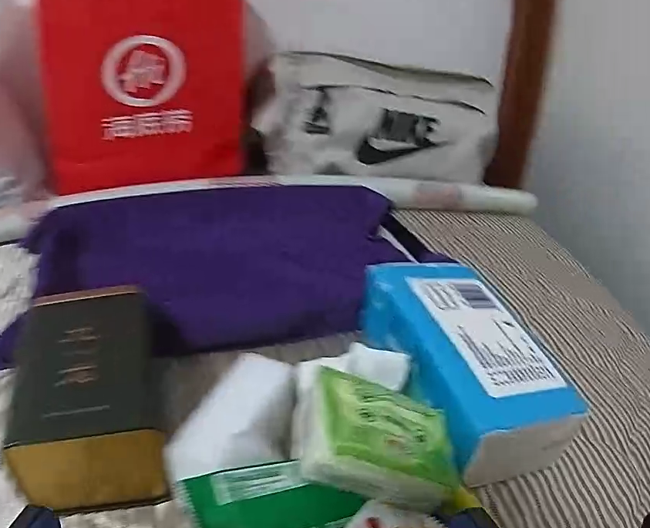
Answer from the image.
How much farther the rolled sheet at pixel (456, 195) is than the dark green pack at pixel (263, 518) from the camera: 43.8 cm.
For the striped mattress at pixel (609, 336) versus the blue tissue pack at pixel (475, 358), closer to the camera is the blue tissue pack.
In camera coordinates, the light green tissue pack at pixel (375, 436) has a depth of 19.2 cm.
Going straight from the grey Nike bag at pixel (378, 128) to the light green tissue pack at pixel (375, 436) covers 45.7 cm.
